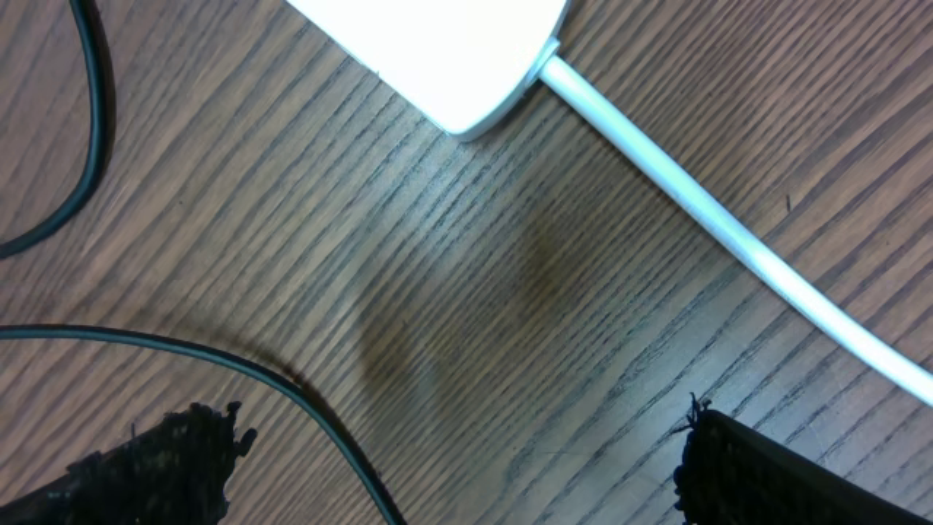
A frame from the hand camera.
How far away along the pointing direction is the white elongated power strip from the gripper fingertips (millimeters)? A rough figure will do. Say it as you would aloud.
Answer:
sixty-four millimetres
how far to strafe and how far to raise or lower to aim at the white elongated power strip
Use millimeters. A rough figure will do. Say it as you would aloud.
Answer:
left by one millimetre, up by seventy millimetres
